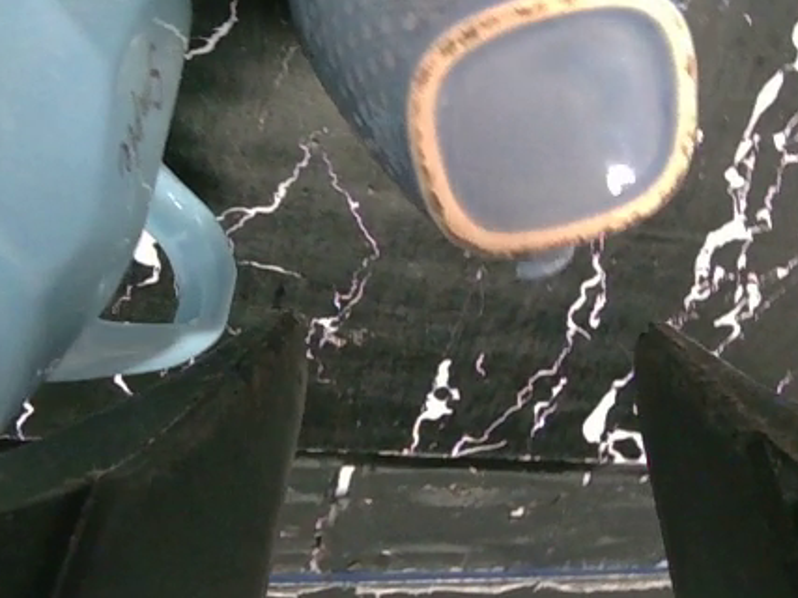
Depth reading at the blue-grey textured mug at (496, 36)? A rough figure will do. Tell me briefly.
Around 4 in.
